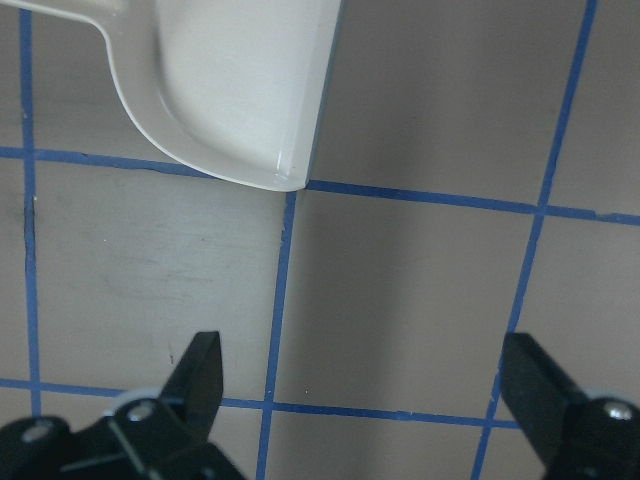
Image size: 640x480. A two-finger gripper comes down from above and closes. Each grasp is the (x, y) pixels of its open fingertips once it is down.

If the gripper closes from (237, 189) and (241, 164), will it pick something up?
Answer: Yes

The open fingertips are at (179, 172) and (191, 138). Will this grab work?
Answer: No

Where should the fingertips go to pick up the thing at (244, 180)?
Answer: [[236, 194], [243, 159]]

